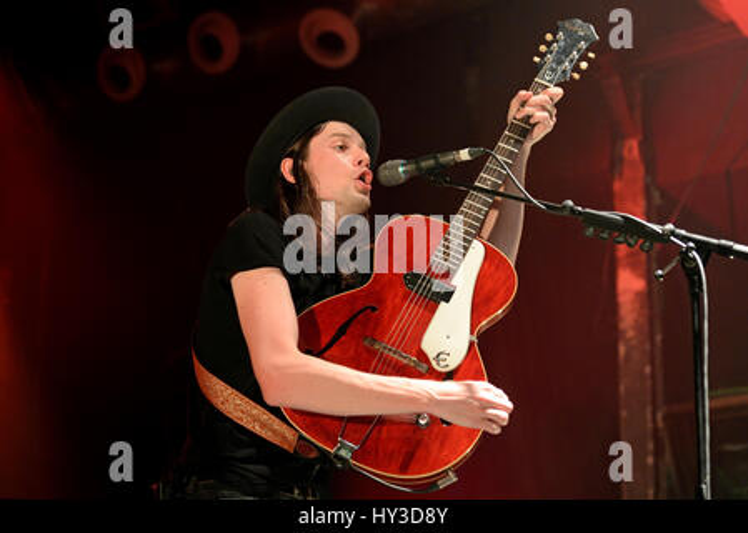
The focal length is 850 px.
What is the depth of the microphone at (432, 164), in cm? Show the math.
Edge pixels: (376, 174), (487, 153)
Physical size across the view ≈ 32.1 cm
Size in pixels = √((487 − 376)² + (174 − 153)²) = 113 px
Distance from the camera = focal length × physical size / size in pixels = 850 × 32.1 / 113 = 241.5 cm
